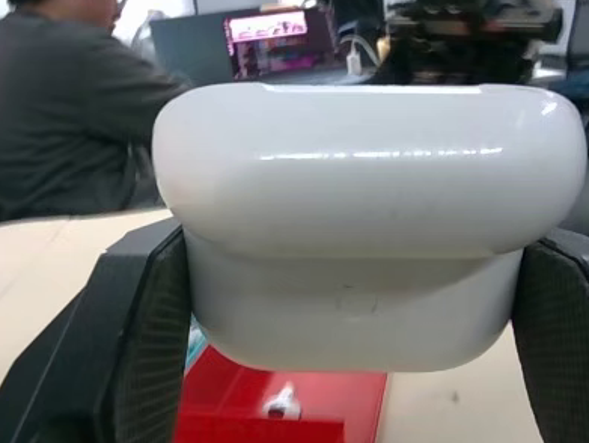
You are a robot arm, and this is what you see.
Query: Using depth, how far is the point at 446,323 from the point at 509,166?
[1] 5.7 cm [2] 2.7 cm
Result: [2]
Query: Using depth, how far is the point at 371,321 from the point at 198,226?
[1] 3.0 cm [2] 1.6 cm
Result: [1]
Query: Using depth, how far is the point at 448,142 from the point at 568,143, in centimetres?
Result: 1.6 cm.
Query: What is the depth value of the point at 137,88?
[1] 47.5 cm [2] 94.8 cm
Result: [2]
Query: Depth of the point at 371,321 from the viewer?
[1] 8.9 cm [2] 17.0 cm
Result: [1]
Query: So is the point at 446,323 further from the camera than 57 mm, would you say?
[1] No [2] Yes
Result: [2]
